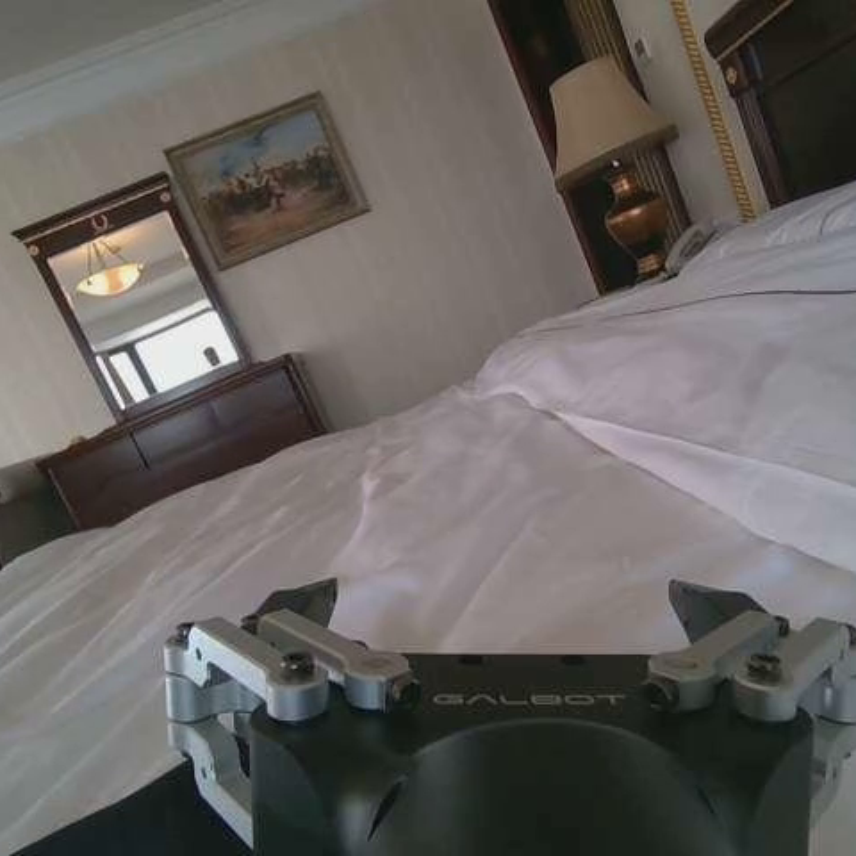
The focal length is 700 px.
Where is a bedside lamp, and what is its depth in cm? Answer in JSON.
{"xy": [605, 123], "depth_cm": 218.0}
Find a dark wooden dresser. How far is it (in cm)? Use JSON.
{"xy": [227, 427], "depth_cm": 297.1}
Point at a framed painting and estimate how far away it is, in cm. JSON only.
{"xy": [268, 179], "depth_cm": 329.5}
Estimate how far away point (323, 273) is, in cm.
339.1
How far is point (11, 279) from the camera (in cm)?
315.4
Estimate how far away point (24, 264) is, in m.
3.157
